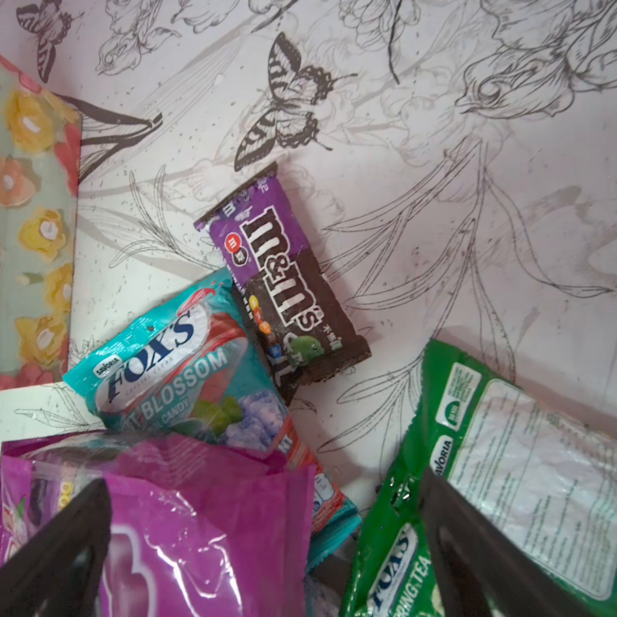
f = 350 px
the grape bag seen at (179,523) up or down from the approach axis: down
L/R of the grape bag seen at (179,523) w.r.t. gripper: left
